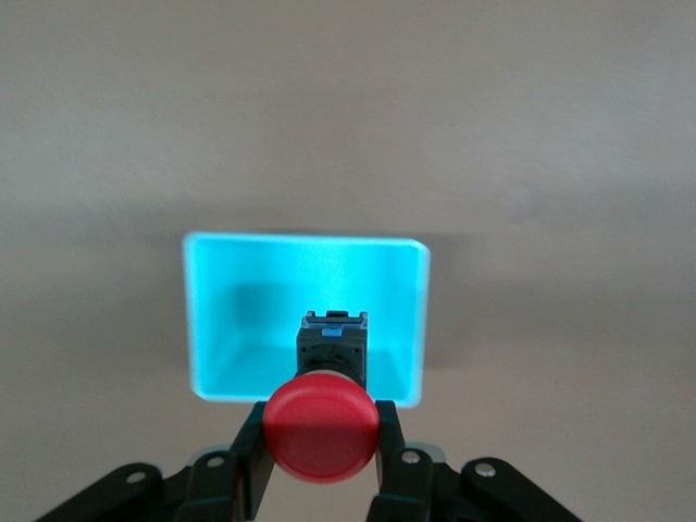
1. Does the red button at x=320, y=418 have a width larger than 2 centimetres? (yes/no)
yes
